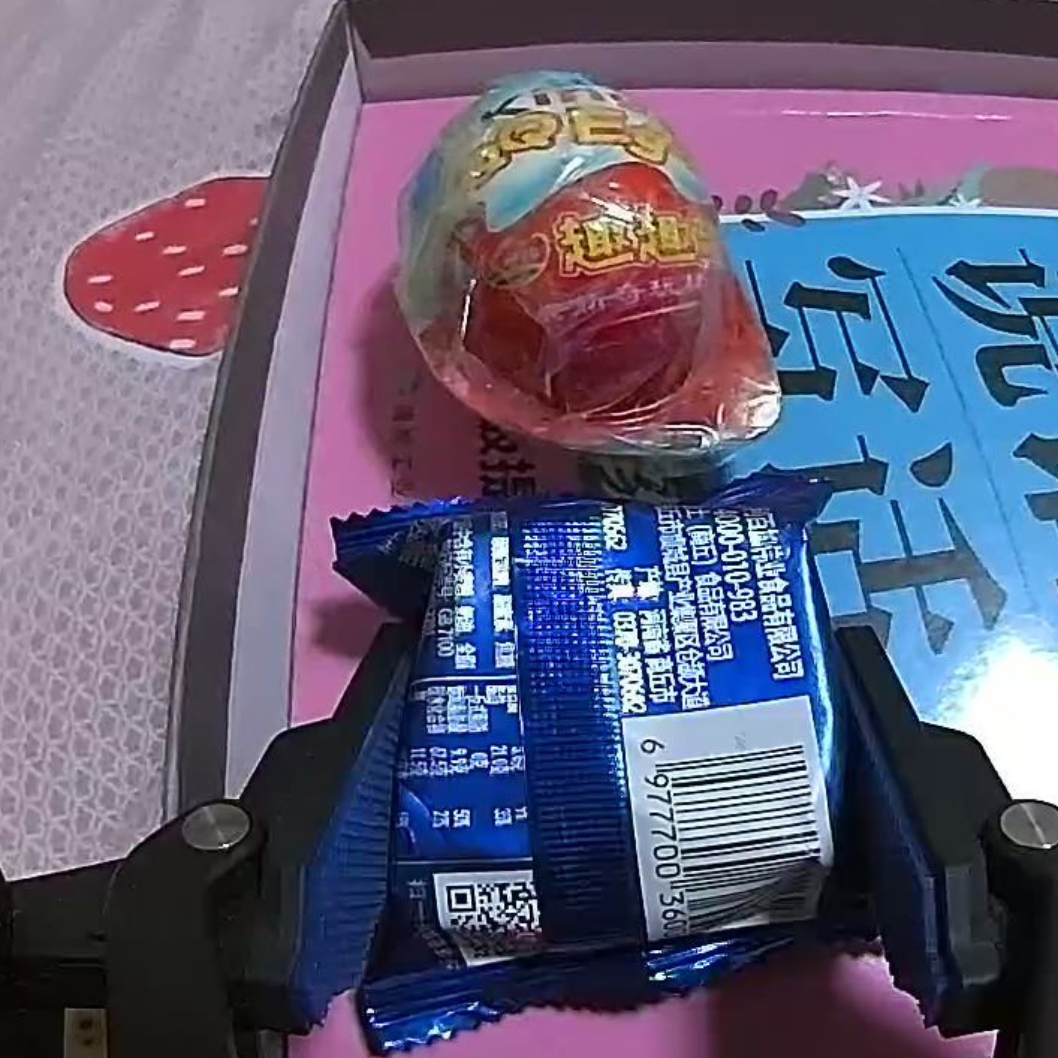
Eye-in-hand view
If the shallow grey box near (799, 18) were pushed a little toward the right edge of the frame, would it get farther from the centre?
yes

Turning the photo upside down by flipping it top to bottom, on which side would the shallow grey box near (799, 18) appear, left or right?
right

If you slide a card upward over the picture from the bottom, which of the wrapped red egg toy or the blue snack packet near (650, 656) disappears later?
the wrapped red egg toy

